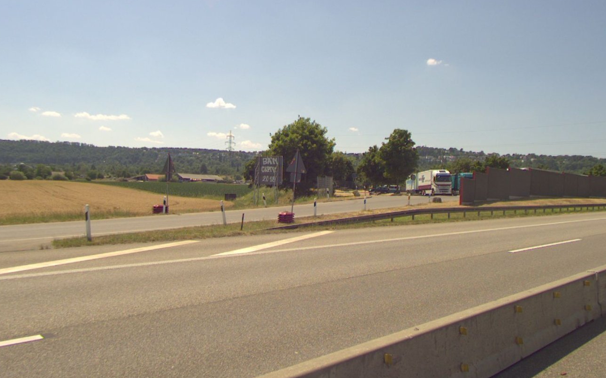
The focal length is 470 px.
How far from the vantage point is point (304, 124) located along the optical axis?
56.3 meters

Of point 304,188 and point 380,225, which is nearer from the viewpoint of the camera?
point 380,225

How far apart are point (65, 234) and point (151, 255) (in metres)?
6.03

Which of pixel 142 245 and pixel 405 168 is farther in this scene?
pixel 405 168

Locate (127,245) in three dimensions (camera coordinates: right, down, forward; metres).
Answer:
(-4.88, 1.52, 12.58)

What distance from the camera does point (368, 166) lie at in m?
77.1

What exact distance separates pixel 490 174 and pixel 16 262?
46.0 metres

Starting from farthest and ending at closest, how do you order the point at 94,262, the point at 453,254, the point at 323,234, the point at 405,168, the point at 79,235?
1. the point at 405,168
2. the point at 323,234
3. the point at 79,235
4. the point at 453,254
5. the point at 94,262

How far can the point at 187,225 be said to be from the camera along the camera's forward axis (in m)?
19.5

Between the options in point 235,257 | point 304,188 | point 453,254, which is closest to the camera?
point 235,257

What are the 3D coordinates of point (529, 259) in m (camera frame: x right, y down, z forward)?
(5.15, 1.55, 11.22)

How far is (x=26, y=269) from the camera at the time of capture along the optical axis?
8.51 metres

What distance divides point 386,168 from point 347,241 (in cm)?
5483

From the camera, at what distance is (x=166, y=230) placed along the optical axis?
17.0 meters

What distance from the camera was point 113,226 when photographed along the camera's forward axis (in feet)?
58.7

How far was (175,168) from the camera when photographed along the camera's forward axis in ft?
87.4

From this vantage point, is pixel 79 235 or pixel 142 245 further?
pixel 79 235

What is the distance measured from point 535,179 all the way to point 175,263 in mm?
56543

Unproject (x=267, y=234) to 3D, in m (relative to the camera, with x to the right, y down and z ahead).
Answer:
(-1.27, 1.56, 16.42)

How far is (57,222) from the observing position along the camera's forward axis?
19.5 m

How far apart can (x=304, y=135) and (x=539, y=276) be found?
43798 mm

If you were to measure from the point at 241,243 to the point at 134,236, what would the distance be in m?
3.61

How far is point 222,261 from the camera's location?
1004 cm
